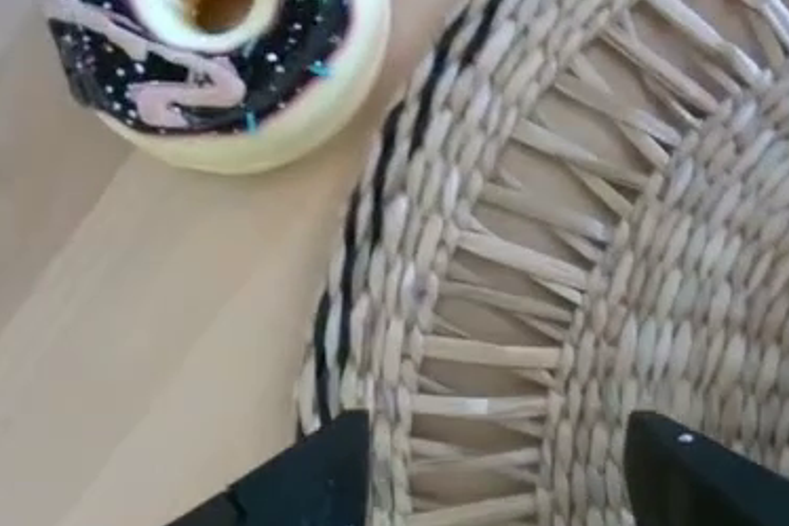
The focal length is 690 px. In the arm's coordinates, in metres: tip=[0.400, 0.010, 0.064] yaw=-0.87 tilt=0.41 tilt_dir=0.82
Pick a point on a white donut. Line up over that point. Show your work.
White donut: at (220, 34)
Where the gripper would land: (480, 419)
Error right in the picture ≈ -0.065 m
Error up in the picture ≈ 0.095 m
Picture right, in the arm's axes = (cos(yaw), sin(yaw)) = (cos(-0.87), sin(-0.87)) = (0.645, -0.764)
Picture up, in the arm's axes = (-sin(yaw), cos(yaw)) = (0.764, 0.645)
Move = error right × picture right + error up × picture up = -0.065 × (0.645, -0.764) + 0.095 × (0.764, 0.645) = (0.031, 0.111) m
Target = tip + move = (0.400, 0.010) + (0.031, 0.111) = (0.431, 0.121) m
Distance to move = √(0.031² + 0.111²) = 0.115 m
Lined up before moving (within 0.02 m)? 0.115 ≥ 0.02, so no
